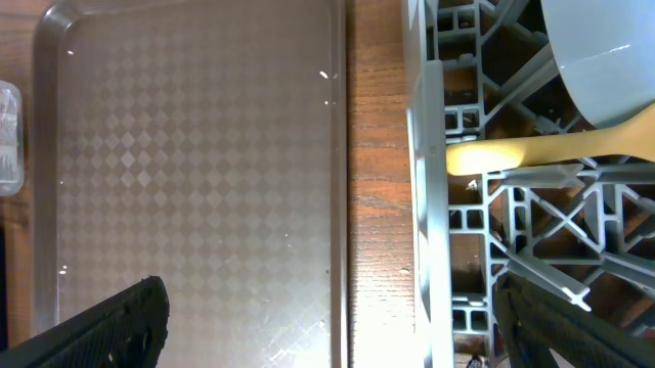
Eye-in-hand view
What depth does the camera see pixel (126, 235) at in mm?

Looks like 300 mm.

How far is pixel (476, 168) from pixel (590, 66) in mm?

My estimate is 86 mm.

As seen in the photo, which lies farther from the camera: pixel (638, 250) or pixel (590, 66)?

Pixel (638, 250) is the more distant one.

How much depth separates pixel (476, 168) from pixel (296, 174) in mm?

Around 52 mm deeper.

